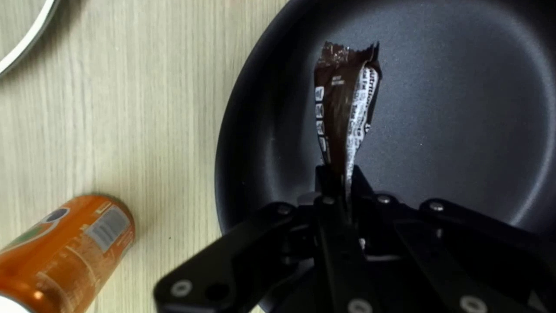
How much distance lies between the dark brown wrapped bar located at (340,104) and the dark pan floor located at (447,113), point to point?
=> ~13.0 cm.
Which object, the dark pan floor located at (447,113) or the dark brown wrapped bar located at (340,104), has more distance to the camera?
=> The dark pan floor.
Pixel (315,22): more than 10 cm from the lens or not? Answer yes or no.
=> Yes.
